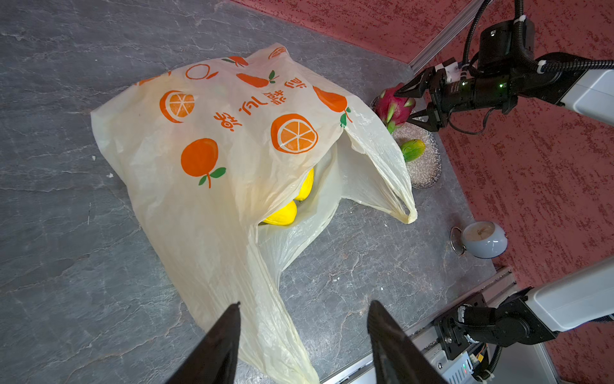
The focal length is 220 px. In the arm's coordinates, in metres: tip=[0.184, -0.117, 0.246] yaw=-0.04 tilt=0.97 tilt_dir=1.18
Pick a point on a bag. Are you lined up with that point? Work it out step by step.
Bag: at (205, 132)
Going straight down, the gripper lands at: (253, 303)
Error right in the image: about -0.057 m
Error up in the image: about 0.157 m
Image right, in the arm's axes = (cos(yaw), sin(yaw)) = (cos(-0.04), sin(-0.04)) = (0.999, -0.040)
Image up, in the arm's axes = (-sin(yaw), cos(yaw)) = (0.040, 0.999)
Move = error right * image right + error up * image up = -0.057 * (0.999, -0.040) + 0.157 * (0.040, 0.999) = (-0.051, 0.159) m
Target = tip + move = (0.184, -0.117) + (-0.051, 0.159) = (0.133, 0.042) m
Length of the move = sqrt((-0.051)^2 + 0.159^2) = 0.167 m
Lined up (within 0.02 m)? 0.167 >= 0.02, so no
